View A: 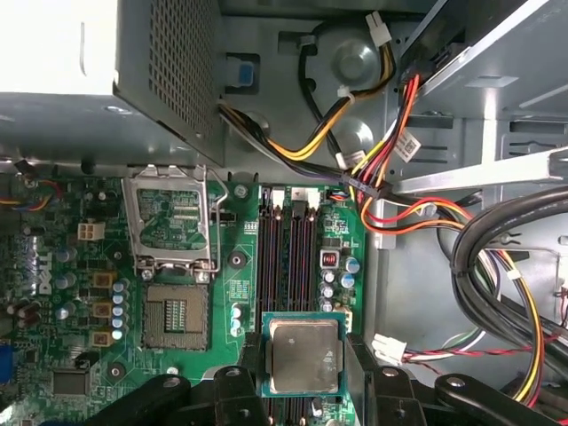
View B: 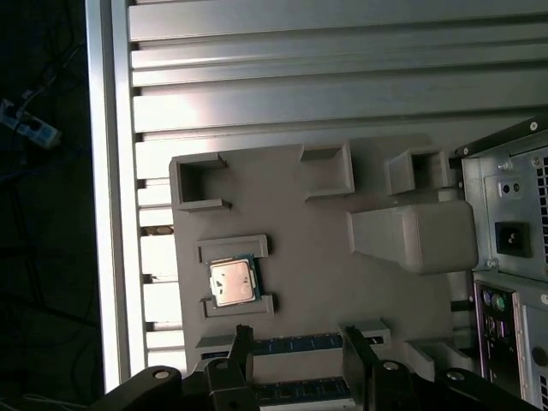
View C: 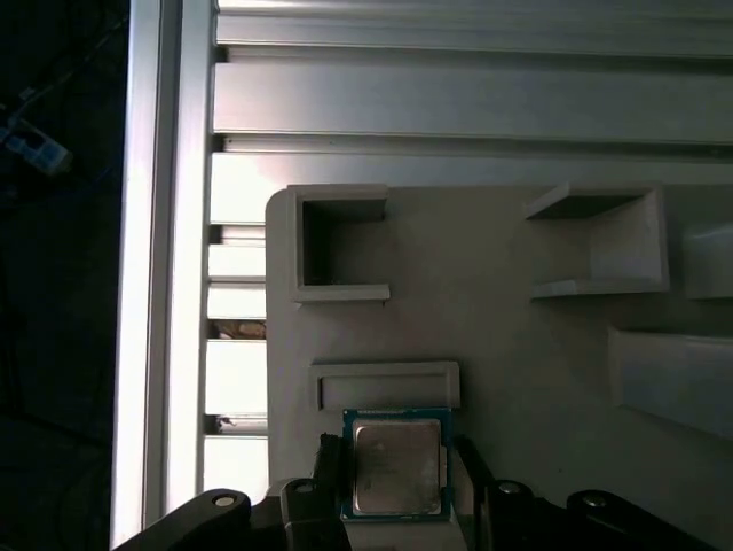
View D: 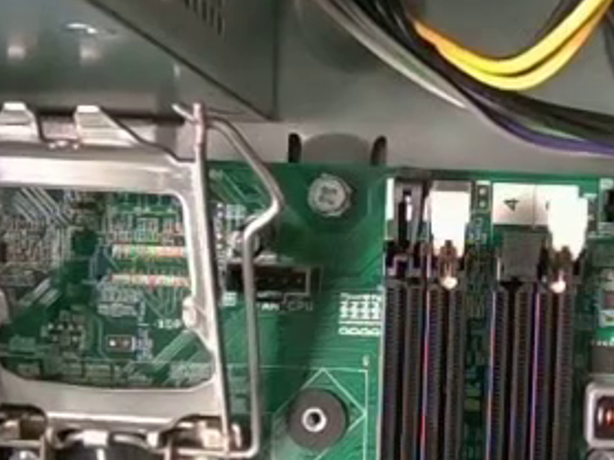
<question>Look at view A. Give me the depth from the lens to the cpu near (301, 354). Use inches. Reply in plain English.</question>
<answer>Approximately 6.1 inches.</answer>
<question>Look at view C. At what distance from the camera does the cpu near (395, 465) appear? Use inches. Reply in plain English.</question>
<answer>The camera is 6.0 inches from the cpu near (395, 465).</answer>
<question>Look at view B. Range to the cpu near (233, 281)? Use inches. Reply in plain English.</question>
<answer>Approximately 10.3 inches.</answer>
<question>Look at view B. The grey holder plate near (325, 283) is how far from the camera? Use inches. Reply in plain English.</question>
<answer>Around 10.8 inches.</answer>
